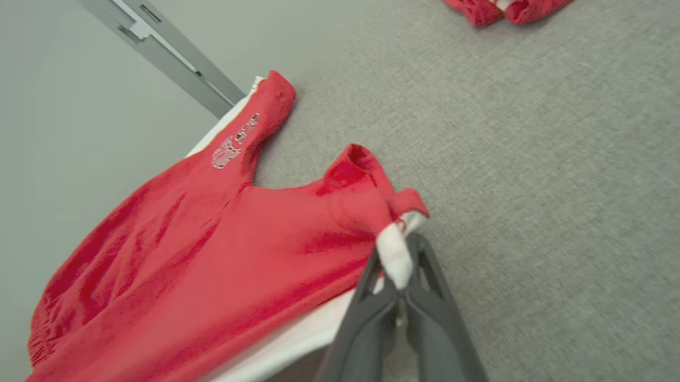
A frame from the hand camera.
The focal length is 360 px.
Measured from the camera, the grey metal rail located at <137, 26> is 680 millimeters away.
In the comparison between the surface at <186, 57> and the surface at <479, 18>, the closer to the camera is the surface at <479, 18>.
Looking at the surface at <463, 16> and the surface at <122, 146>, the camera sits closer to the surface at <463, 16>.
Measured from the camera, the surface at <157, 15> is 672 millimeters away.
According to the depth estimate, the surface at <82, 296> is 308 millimeters from the camera.
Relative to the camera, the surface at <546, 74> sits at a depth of 176 millimeters.
